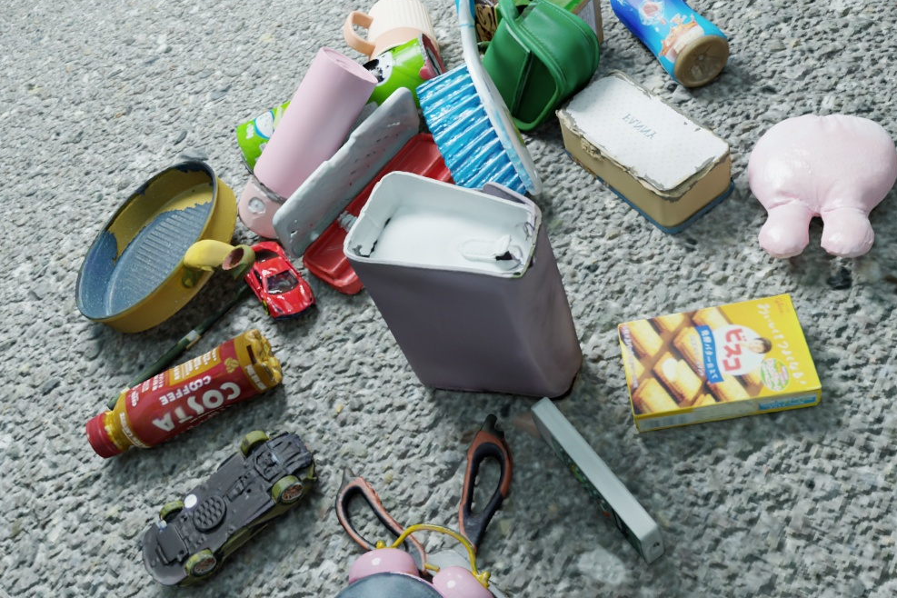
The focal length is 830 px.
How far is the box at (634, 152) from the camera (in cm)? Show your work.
Edges: (578, 92), (717, 204)
Physical span across the view: about 16.9 cm
Span in pixels = sqrt((717 - 578)^2 + (204 - 92)^2) = 179 px
Depth = focal length * physical span / span in pixels = 830 * 16.9 / 179 = 78.4 cm
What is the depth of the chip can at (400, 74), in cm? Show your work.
Edges: (240, 149), (436, 51)
Physical span across the view: about 23.8 cm
Span in pixels = sqrt((436 - 240)^2 + (149 - 51)^2) = 219 px
Depth = focal length * physical span / span in pixels = 830 * 23.8 / 219 = 90.2 cm
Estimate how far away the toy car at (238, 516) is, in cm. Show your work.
Edges: (150, 574), (303, 441)
Physical span across the view: about 16.8 cm
Span in pixels = sqrt((303 - 150)^2 + (574 - 441)^2) = 203 px
Depth = focal length * physical span / span in pixels = 830 * 16.8 / 203 = 68.7 cm
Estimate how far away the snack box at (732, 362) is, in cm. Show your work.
Edges: (625, 382), (809, 350)
Physical span across the view: about 14.8 cm
Span in pixels = sqrt((809 - 625)^2 + (382 - 350)^2) = 187 px
Depth = focal length * physical span / span in pixels = 830 * 14.8 / 187 = 65.7 cm
